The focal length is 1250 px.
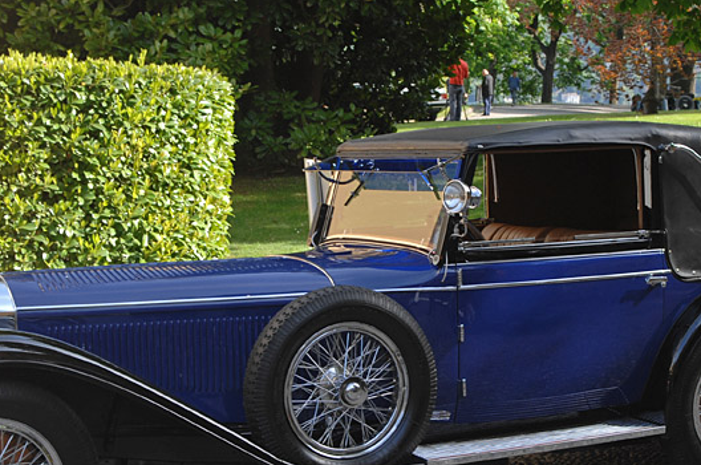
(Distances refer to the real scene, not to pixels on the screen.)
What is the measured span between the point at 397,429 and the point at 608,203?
68.6 inches

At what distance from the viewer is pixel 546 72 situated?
200ft

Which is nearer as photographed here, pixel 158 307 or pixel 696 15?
pixel 158 307

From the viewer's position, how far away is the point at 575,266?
5.53m

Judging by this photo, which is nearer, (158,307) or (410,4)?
(158,307)

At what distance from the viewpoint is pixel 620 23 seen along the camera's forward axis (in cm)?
4568

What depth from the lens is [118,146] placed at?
27.4ft

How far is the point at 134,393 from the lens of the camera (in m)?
4.65

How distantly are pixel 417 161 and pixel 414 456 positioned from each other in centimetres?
135

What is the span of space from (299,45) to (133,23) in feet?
8.06

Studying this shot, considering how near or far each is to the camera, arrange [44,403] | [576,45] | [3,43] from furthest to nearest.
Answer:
1. [576,45]
2. [3,43]
3. [44,403]

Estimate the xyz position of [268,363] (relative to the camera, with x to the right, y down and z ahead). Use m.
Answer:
(-0.31, 0.50, 4.84)

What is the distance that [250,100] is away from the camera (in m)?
17.1

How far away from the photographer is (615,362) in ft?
18.5

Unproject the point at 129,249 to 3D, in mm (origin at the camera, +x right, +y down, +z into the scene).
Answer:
(-1479, 112, 8466)

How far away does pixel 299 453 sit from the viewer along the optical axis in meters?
4.92

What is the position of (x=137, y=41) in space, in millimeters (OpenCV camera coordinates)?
(-2355, -2107, 14028)

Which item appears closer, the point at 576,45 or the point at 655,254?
the point at 655,254

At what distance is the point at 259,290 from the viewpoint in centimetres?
514

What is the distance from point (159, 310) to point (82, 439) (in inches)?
24.6

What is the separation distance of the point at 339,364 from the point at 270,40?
40.7 ft

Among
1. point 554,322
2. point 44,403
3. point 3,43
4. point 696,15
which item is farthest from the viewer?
point 696,15

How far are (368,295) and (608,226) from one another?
1.68 meters
